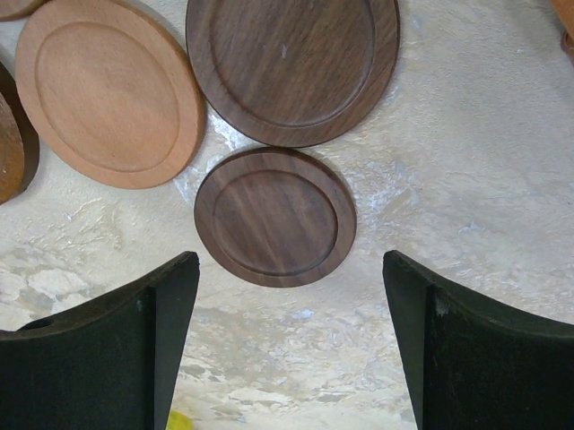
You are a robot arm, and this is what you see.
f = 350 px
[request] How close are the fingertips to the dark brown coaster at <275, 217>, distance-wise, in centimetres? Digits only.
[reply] 4.7
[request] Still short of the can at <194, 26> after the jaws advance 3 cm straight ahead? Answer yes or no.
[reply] Can not visible
